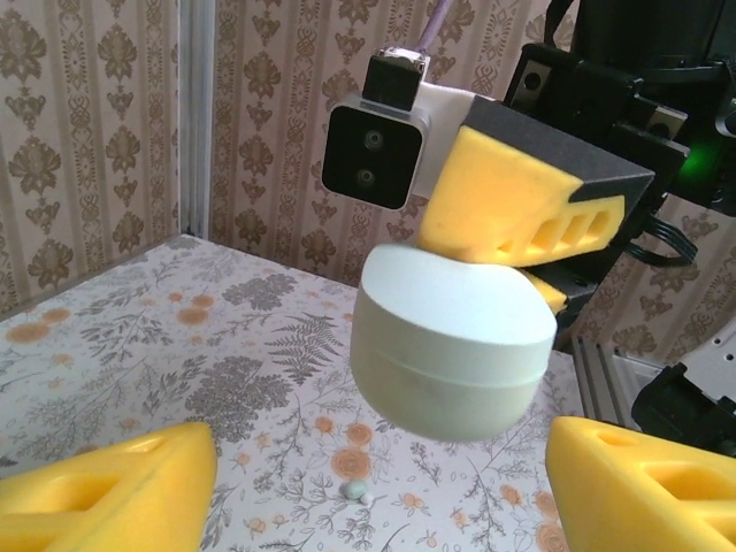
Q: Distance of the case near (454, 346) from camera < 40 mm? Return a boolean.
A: False
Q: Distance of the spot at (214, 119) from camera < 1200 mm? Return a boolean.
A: True
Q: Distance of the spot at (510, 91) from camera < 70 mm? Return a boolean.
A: False
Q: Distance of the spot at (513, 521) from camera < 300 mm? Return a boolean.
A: False
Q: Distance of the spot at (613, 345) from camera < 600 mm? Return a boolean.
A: False
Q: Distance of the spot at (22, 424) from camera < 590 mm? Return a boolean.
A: True
